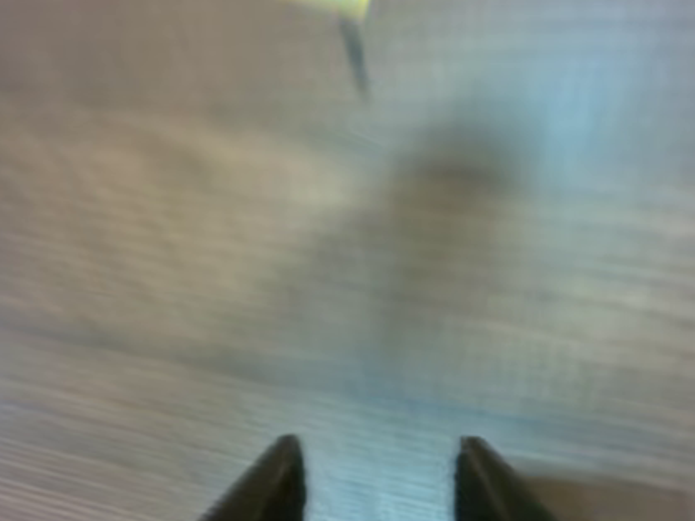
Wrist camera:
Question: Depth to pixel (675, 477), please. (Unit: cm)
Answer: ~15.3 cm.

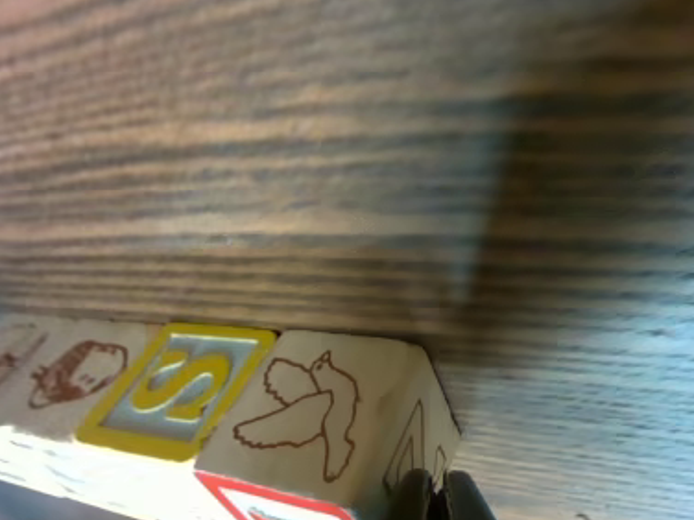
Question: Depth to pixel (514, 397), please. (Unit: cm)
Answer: ~9.8 cm.

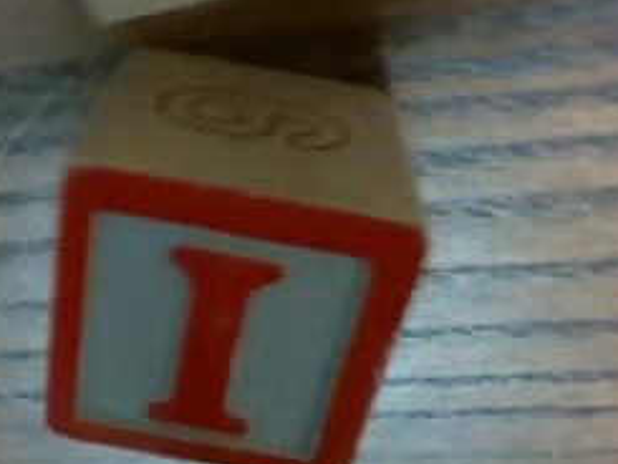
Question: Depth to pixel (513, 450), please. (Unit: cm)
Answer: ~11.6 cm.

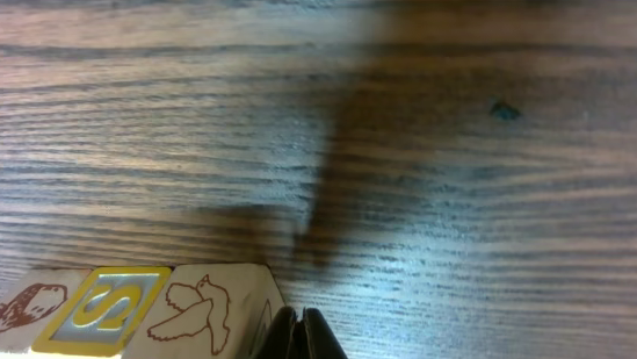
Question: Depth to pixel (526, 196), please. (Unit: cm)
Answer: ~7.5 cm.

